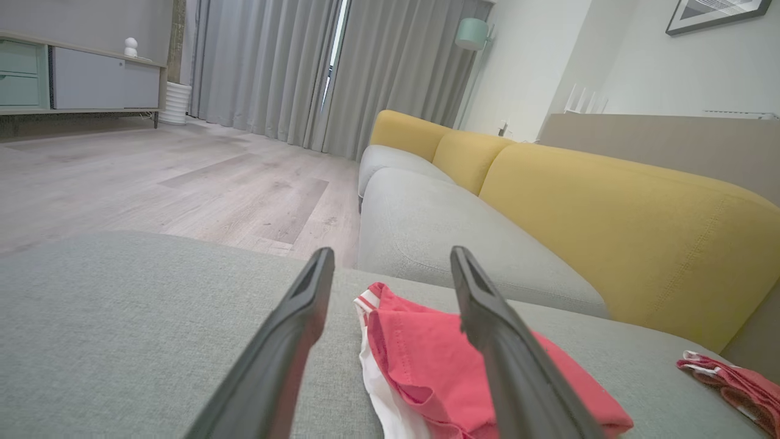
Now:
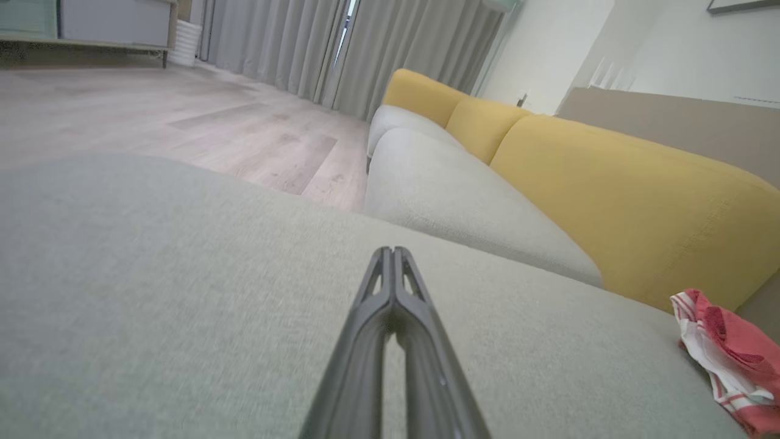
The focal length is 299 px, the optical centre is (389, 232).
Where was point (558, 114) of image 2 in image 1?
[539, 141]
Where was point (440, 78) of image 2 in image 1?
[422, 115]
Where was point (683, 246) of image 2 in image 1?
[681, 264]
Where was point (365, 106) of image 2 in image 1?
[353, 147]
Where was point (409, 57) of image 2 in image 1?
[391, 98]
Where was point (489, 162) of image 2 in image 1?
[477, 193]
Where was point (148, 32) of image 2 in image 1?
[139, 96]
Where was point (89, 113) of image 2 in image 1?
[81, 179]
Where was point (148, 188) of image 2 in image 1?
[131, 272]
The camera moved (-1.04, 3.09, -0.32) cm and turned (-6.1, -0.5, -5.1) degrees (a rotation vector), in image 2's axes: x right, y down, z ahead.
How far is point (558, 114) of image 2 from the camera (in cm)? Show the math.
Match in image 1: (539, 141)
Lens distortion: small
Corrected for the turn = (539, 141) rotated by (6.1, 0.5, 5.1) degrees = (557, 119)
Parallax in y = 119 - 114 = 5 px, too small to triangulate
Depth by eye ≈ 170.2 cm
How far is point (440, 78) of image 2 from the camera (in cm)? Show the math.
Match in image 1: (422, 115)
Lens distortion: small
Corrected for the turn = (422, 115) rotated by (6.1, 0.5, 5.1) degrees = (439, 80)
Parallax in y = 80 - 78 = 2 px, too small to triangulate
Depth by eye ≈ 333.5 cm
